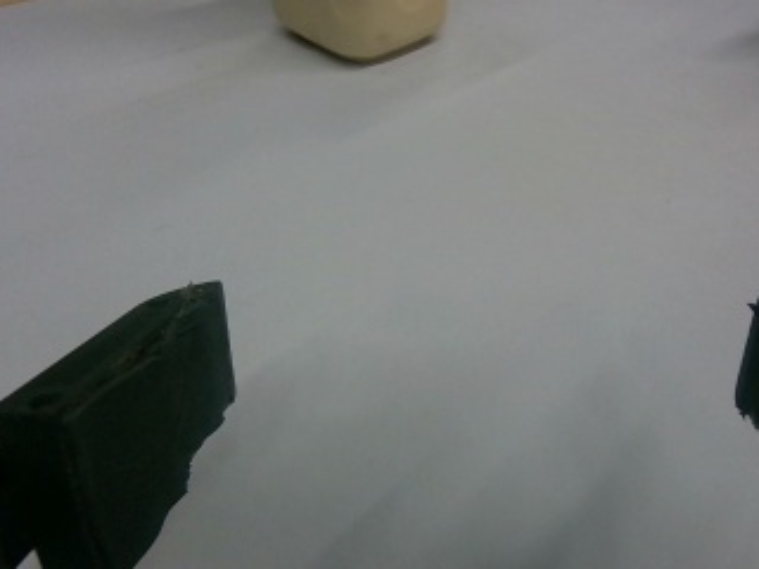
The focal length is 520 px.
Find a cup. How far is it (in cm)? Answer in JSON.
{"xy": [361, 27], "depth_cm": 26.2}
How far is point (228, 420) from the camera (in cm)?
13.9
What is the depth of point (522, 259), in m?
0.191
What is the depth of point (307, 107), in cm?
24.9
